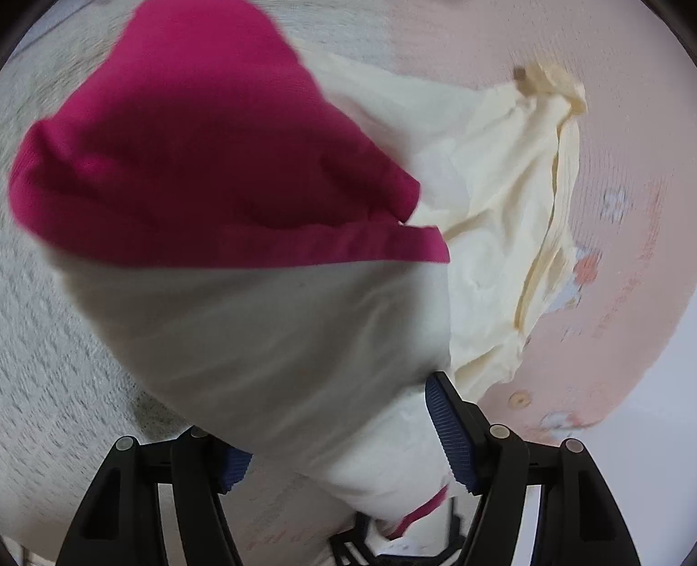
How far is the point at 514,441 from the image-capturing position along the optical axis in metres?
0.07

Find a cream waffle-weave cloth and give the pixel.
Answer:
(44,375)

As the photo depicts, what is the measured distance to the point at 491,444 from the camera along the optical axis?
0.07 metres

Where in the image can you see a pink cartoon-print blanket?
[626, 263]

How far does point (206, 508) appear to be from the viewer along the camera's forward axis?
42 millimetres

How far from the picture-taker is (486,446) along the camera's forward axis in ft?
0.22

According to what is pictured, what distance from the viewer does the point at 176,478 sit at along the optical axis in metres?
0.05
